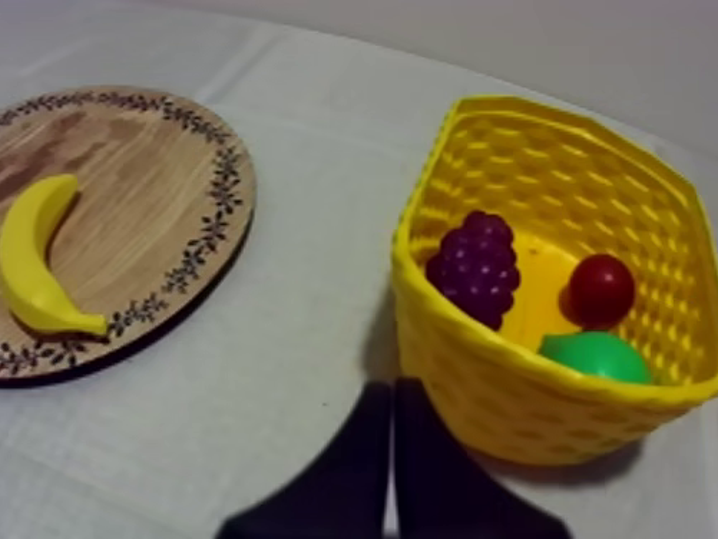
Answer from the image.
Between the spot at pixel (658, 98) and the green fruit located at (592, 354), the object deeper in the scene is the spot at pixel (658, 98).
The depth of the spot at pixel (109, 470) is 24.5 cm.
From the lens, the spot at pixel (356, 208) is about 40.2 cm away.
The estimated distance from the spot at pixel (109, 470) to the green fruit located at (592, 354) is 25.5 cm.
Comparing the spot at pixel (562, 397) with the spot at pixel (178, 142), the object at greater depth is the spot at pixel (178, 142).
